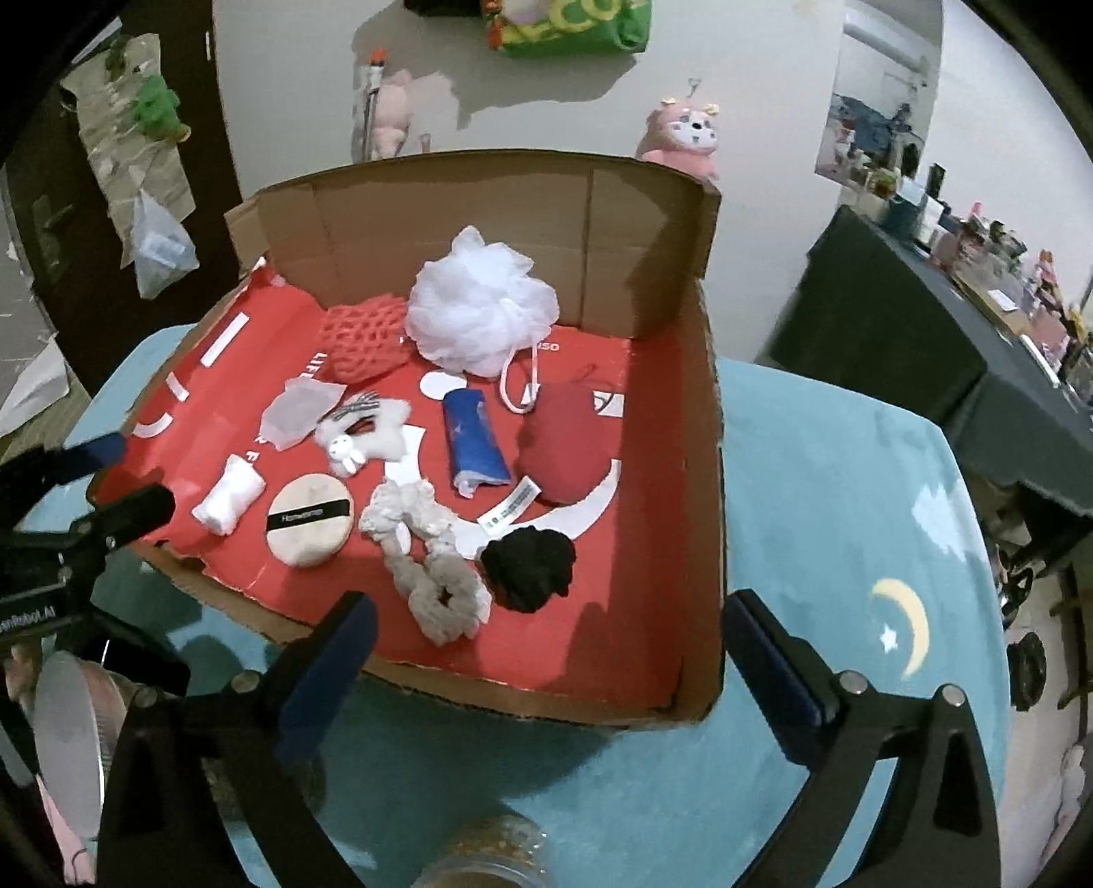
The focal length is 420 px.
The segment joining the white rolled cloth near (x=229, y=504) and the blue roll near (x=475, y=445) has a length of 0.155 m.
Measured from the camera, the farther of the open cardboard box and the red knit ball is the red knit ball.
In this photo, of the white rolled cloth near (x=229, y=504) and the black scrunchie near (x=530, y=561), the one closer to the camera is the black scrunchie.
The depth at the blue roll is 0.221 m.
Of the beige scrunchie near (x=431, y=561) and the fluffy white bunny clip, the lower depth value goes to the beige scrunchie.
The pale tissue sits 0.242 m from the camera.
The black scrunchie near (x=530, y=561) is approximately 0.041 m in width.
